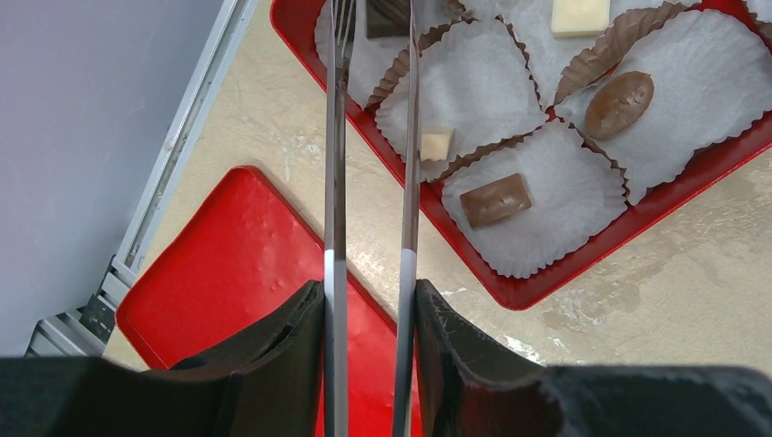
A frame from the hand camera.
In camera coordinates, the tray at (518,293) has a depth of 8.2 in.
From one end to the other, the brown chocolate at (500,199) is roughly 1.4 in.
Edge to edge, the brown chocolate at (500,199) spans 0.8 in.
Relative to the camera, the brown chocolate at (500,199) sits at a depth of 8.7 in.
The straight-line distance between the brown chocolate at (500,199) and the tray at (518,293) is 2.1 in.
